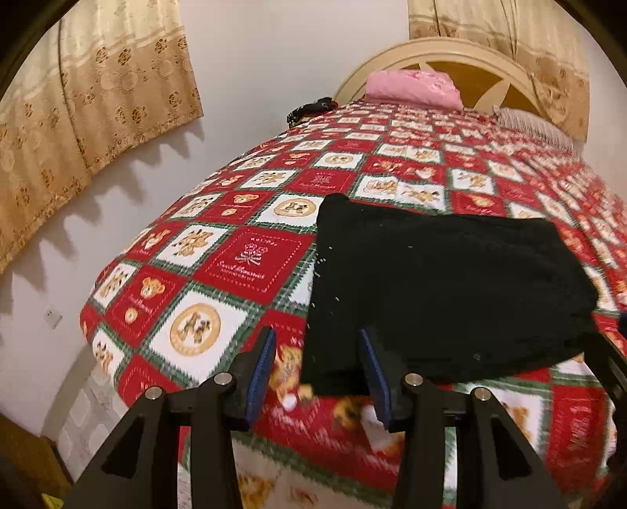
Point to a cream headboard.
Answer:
[439, 49]

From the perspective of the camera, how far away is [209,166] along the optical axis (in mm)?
1141

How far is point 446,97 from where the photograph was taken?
2.856 ft

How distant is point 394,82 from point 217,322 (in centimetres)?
142.2

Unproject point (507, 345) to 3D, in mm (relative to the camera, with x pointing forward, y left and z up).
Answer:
(125, -137, -53)

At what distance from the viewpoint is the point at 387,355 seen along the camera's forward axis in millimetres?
91

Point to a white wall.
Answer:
(274,51)

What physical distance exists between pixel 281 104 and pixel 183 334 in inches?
66.00

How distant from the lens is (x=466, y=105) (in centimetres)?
104.9

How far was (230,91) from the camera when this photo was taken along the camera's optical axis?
1019 mm

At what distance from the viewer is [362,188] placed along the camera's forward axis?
1.092 feet

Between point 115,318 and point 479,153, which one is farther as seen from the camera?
point 479,153

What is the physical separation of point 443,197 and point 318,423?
31.8 cm

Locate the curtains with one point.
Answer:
[98,102]

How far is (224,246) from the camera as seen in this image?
267 millimetres

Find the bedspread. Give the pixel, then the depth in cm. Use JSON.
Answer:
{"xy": [243, 259], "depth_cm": 24.6}

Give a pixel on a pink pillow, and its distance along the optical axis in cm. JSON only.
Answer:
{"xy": [412, 88], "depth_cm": 93.2}

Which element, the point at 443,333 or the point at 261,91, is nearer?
the point at 443,333

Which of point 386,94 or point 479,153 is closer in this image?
point 479,153

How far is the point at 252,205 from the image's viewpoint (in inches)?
12.84

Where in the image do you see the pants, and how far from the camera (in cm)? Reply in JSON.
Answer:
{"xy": [443, 290], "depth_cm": 16.2}

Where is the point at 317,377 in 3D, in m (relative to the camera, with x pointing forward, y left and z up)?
(0.144, -0.001, -0.068)

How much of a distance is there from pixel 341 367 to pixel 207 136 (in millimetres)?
1331
